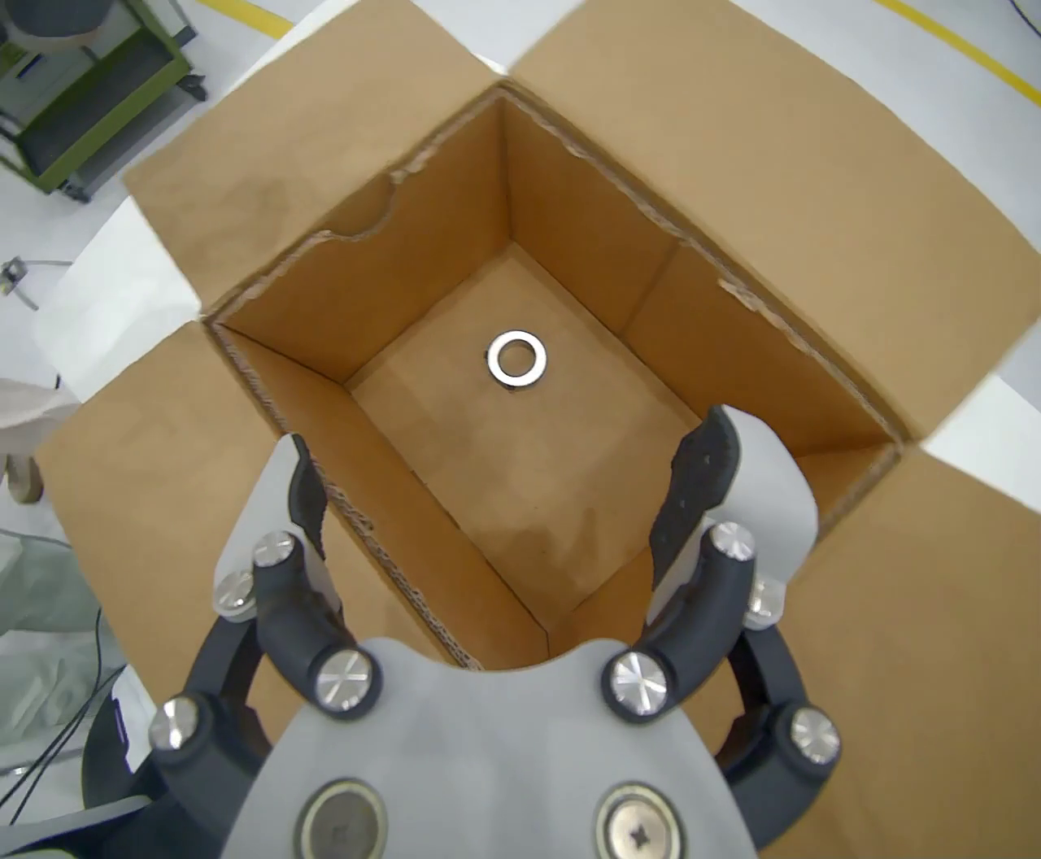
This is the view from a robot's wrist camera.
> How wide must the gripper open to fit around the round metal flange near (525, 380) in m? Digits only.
0.053
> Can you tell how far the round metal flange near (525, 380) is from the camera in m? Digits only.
0.331
